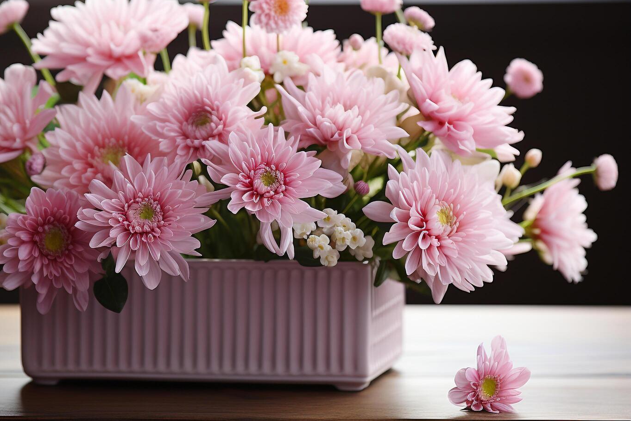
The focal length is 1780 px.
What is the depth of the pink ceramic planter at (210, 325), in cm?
128.2
